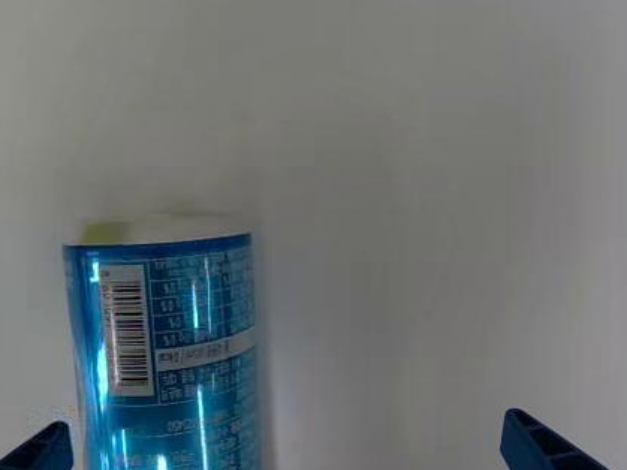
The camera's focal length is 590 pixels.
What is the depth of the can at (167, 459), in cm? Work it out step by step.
Real size ≈ 5.0 cm
Edges: (84, 467), (263, 452)
Size in the image = √((263 - 84)² + (467 - 452)²) = 180 px
Depth = focal length × real size / size in the image = 590 × 5.0 / 180 = 16.4 cm
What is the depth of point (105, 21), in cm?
18.4
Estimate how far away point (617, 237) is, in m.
0.193
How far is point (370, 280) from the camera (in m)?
0.195
